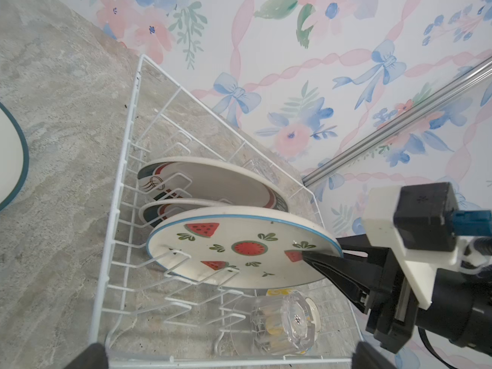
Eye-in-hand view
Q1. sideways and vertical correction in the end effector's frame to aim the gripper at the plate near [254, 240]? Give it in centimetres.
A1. To center the plate near [254, 240] on the tool axis, the gripper moves 2.5 cm to the right and 4.2 cm down.

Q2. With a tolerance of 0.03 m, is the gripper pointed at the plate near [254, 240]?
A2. No

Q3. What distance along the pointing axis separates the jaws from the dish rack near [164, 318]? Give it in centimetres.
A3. Roughly 16.5 cm ahead of the tips.

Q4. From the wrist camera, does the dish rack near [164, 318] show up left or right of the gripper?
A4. For the dish rack near [164, 318], it's left.

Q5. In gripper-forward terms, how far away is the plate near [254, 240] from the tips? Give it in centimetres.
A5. The plate near [254, 240] is 13.9 cm ahead.

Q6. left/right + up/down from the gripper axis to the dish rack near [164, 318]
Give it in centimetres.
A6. Shift 7.9 cm to the left and 16.6 cm down.

